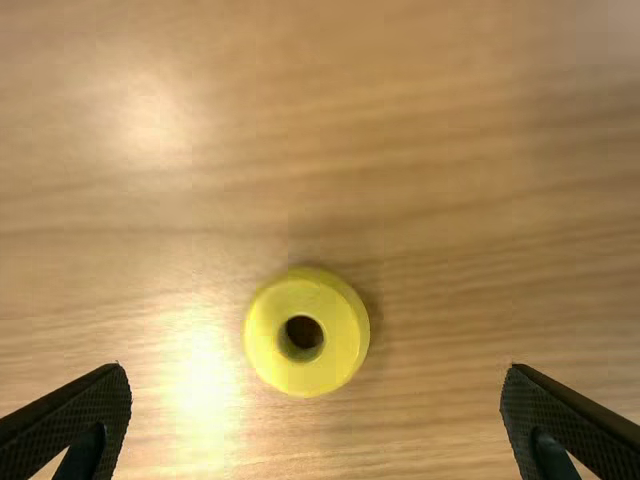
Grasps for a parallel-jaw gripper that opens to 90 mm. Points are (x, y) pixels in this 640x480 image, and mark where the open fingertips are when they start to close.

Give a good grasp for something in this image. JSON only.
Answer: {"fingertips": [[238, 279], [385, 370]]}

